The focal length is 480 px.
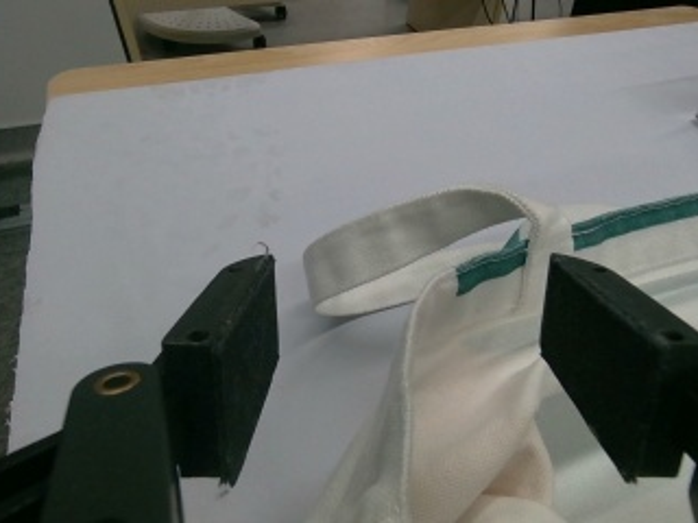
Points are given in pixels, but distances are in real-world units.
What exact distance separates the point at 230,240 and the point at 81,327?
81 millimetres

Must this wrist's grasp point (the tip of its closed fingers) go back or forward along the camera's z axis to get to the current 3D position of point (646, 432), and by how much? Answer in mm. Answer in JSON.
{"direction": "back", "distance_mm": 42}

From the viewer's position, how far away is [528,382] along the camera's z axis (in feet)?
0.485

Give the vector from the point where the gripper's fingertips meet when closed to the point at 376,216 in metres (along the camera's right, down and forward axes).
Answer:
(-0.003, -0.024, 0.060)

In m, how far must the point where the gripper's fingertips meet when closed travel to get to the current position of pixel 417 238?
0.063

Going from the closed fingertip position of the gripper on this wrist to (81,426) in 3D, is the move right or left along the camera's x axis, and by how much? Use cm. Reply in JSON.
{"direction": "left", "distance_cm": 4.6}

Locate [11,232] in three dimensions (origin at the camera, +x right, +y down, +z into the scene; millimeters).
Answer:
(-805, -70, 1148)

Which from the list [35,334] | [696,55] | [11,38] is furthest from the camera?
[11,38]

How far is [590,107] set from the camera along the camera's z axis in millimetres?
375

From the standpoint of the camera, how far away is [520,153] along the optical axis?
32.5 centimetres

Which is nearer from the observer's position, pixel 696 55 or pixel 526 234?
pixel 526 234

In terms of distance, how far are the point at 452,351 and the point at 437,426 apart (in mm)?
28

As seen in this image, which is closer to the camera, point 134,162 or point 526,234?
point 526,234

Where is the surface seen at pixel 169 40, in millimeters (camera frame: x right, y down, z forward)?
(-648, -800, 1720)

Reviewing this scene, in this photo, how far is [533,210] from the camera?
0.507 feet

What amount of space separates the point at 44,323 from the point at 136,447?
197 millimetres

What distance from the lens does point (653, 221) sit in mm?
186

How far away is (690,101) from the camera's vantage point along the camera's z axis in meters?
0.390

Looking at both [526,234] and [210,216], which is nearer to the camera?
[526,234]

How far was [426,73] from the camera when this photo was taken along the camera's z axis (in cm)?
40.7

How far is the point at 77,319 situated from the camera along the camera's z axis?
219 mm

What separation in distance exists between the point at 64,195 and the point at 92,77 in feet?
0.607

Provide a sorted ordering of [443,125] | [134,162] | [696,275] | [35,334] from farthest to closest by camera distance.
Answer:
[443,125]
[134,162]
[35,334]
[696,275]

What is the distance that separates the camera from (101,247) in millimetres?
250

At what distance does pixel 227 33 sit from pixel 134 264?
65.78 inches

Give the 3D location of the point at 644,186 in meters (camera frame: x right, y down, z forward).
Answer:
(0.194, -0.049, 0.304)

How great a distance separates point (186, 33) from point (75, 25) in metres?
0.543
